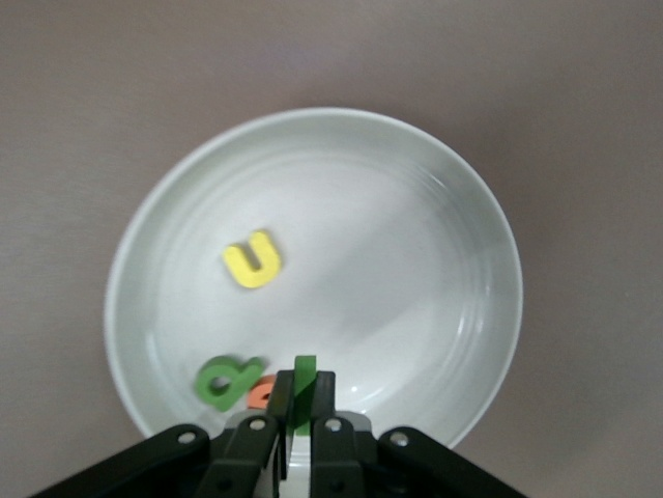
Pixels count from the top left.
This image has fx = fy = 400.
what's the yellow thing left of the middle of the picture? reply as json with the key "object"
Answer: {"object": "letter u"}
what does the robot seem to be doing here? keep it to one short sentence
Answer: it seems to be picking up or placing colorful letters on a plate.
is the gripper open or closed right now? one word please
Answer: closed
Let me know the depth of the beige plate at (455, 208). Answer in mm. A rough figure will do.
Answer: 200 millimetres
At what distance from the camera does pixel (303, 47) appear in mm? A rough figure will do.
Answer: 186 millimetres
